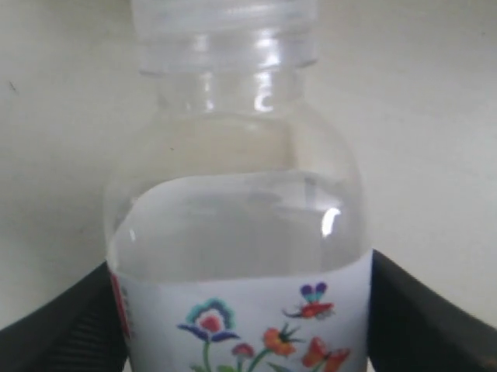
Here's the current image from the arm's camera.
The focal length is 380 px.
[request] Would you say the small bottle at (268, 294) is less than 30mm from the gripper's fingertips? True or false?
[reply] False.
